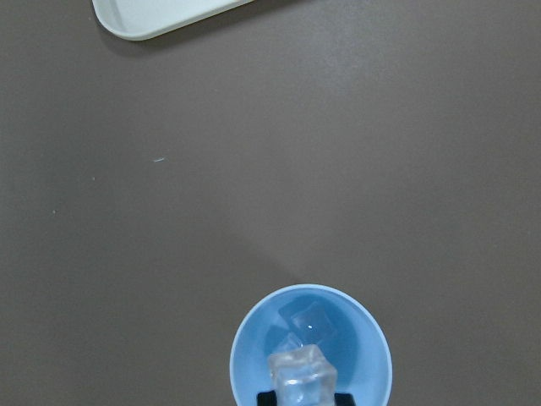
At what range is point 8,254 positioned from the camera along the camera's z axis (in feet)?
0.953

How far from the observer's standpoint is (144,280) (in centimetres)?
28.0

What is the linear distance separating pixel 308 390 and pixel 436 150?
0.657 ft

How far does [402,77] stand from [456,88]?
4.0 centimetres

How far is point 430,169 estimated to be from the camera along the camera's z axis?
279mm

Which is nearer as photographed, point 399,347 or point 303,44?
point 399,347

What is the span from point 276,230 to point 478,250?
0.138m

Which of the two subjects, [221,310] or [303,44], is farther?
[303,44]

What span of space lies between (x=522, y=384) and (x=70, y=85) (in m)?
0.389

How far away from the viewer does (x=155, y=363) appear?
270 millimetres

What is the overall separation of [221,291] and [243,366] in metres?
0.080

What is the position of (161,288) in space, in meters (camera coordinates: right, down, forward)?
(-0.079, 0.061, 0.278)

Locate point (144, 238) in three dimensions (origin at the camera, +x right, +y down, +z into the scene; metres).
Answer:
(-0.092, 0.027, 0.285)

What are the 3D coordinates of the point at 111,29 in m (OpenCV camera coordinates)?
(-0.126, -0.135, 0.306)

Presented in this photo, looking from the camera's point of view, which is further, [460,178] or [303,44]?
[303,44]

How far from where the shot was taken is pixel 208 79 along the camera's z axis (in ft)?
0.992

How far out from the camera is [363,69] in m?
0.295

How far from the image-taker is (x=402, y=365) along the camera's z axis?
0.846ft

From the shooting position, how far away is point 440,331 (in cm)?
26.0

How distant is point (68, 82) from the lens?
0.310 m

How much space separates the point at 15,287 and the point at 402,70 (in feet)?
1.077
